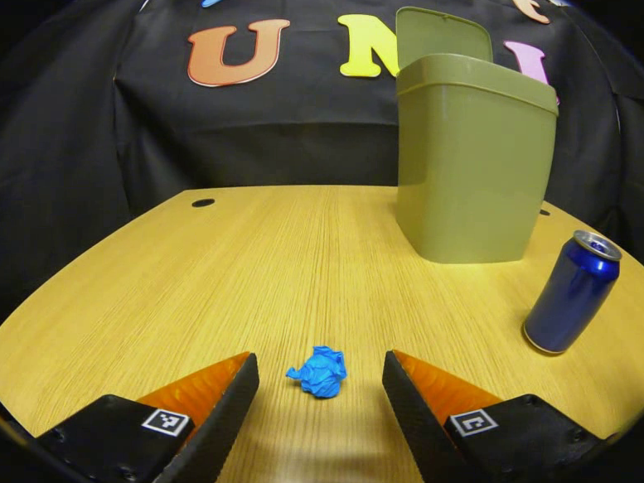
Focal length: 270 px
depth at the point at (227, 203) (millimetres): 516
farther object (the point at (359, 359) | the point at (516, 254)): point at (516, 254)
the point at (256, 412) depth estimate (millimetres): 130
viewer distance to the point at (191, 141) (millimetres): 596
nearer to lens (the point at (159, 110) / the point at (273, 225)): point at (273, 225)
